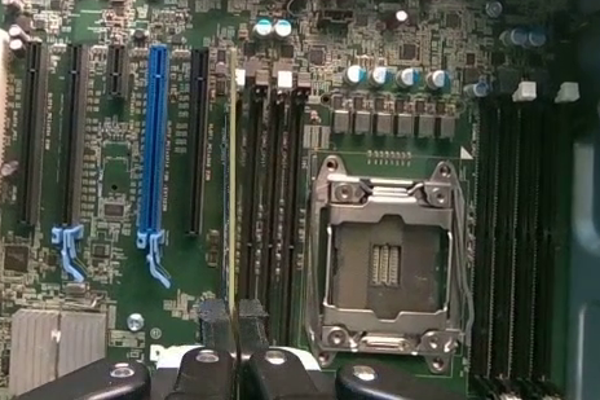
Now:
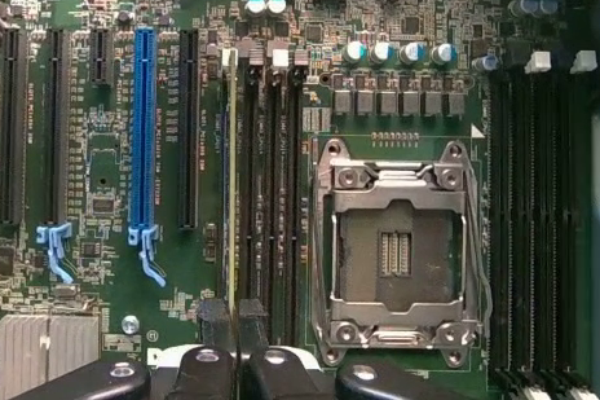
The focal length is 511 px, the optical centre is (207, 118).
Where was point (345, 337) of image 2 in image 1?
[336, 341]
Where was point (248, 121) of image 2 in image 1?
[253, 135]
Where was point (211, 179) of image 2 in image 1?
[216, 189]
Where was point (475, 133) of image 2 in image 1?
[464, 155]
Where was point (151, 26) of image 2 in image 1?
[165, 44]
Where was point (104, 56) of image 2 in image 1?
[120, 70]
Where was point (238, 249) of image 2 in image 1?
[239, 255]
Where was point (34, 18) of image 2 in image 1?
[55, 32]
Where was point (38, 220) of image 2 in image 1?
[53, 222]
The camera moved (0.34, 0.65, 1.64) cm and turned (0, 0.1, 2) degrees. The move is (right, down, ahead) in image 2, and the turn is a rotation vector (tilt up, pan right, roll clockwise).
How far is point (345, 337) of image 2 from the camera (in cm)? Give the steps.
Same point in image 1: (336, 341)
Lens distortion: small
Without the rotation = (336, 341) rotated by (0, -0.1, -2) degrees = (343, 336)
Parallax in x = 343 - 345 = -2 px, too small to triangulate
Depth by eye ≈ 22.9 cm
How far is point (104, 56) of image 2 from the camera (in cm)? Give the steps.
Same point in image 1: (120, 70)
Lens distortion: small
Without the rotation = (120, 70) rotated by (0, -0.1, -2) degrees = (117, 73)
Parallax in y = 73 - 56 = 17 px
Pixels from centre = 73 - 118 = -45 px
Depth = (focal length · move down - pixels from centre · move ahead) / parallax = (511 · 0.65 - (-45) · 1.64) / 17 = (332.15 - (-73.8)) / 17 = 405.95 / 17 = 23.9 cm
